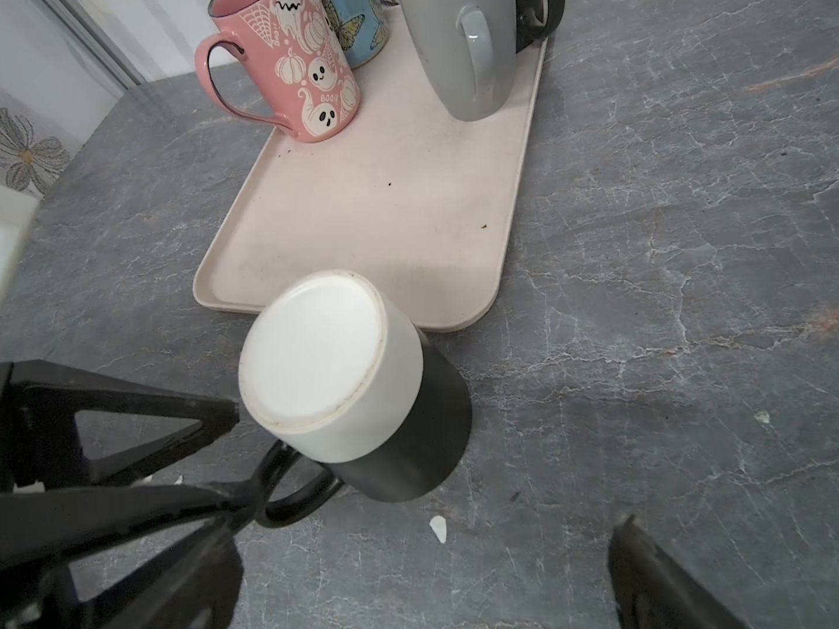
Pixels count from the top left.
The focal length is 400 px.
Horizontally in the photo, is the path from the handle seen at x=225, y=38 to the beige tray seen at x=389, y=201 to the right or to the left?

Right.

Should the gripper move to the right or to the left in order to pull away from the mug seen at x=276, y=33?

Right.

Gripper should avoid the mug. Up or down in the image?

Down.

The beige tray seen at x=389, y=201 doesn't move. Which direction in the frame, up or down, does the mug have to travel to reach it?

Down.

